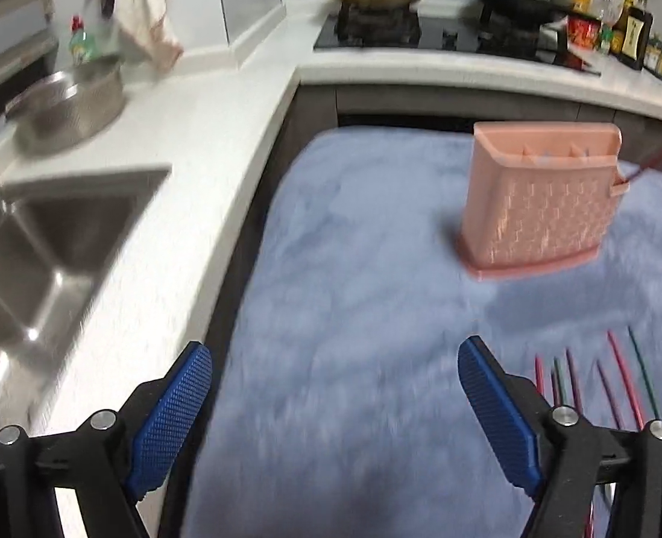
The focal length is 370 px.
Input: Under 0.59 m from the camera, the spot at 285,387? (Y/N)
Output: Y
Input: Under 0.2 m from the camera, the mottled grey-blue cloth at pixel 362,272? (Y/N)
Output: N
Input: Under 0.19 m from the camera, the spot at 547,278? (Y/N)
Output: N
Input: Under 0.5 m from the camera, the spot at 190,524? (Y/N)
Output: Y
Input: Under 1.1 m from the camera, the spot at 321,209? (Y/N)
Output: Y
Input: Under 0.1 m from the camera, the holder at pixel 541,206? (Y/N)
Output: N
